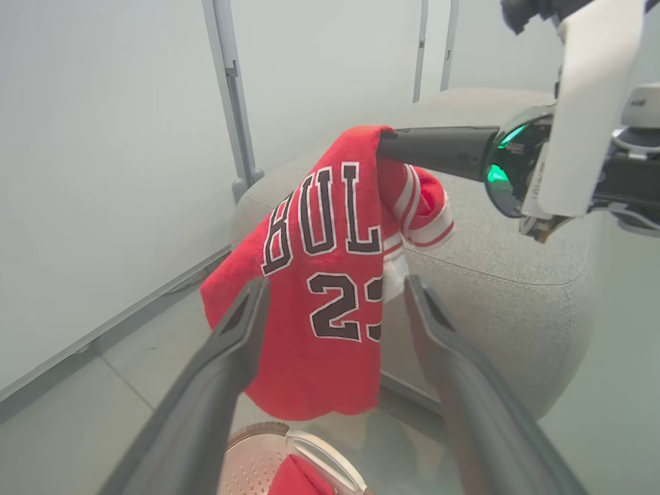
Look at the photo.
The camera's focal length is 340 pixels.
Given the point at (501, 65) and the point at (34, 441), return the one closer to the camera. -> point at (34, 441)
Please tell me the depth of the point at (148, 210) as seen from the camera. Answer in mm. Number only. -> 696
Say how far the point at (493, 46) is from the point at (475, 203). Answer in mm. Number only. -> 1161
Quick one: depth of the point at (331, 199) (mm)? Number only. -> 185
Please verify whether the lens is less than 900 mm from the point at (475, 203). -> yes
